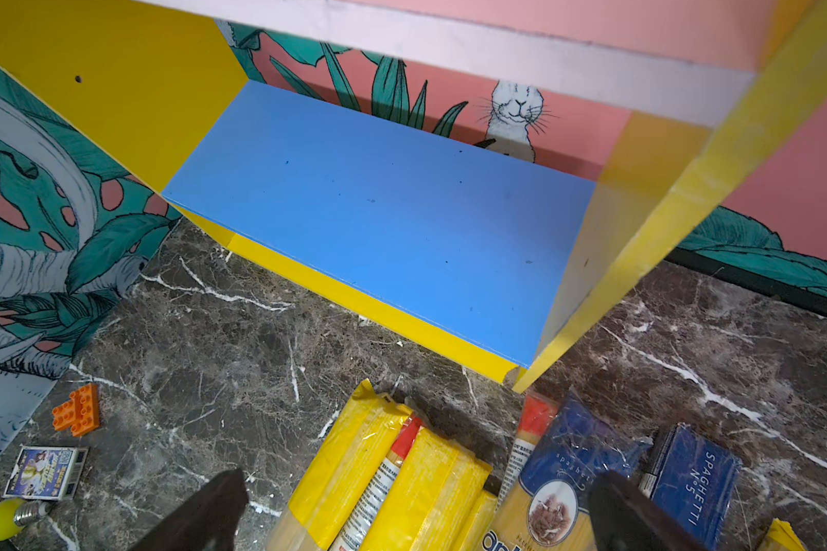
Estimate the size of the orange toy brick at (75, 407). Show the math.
True size ≈ 6.2 cm
Edge pixels: (74, 391), (77, 436)
Apparent size = √((77 − 74)² + (436 − 391)²) = 45 px
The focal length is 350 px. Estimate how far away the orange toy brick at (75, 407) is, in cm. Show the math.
Depth = focal length × true size / apparent size = 350 × 6.2 / 45 = 48.2 cm
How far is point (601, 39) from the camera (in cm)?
7.3
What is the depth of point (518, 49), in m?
0.080
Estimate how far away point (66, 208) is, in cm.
51.8
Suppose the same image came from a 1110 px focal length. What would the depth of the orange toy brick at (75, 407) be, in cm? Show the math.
Depth = focal length × true size / apparent size = 1110 × 6.2 / 45 = 152.9 cm
